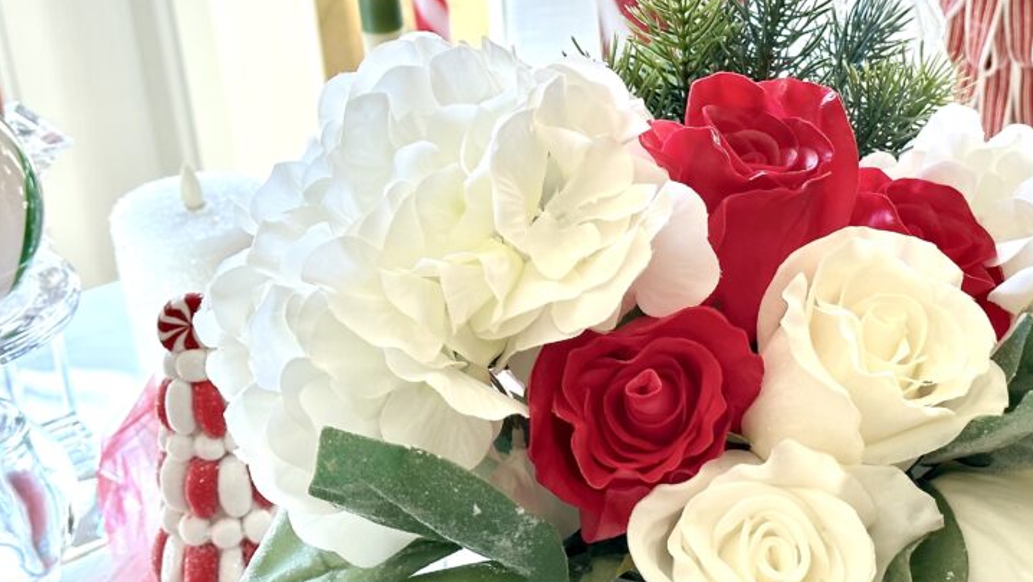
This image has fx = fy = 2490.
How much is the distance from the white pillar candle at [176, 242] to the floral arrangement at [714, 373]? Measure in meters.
0.393
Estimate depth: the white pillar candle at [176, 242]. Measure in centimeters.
106.3
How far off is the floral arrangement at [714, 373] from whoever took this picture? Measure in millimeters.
750
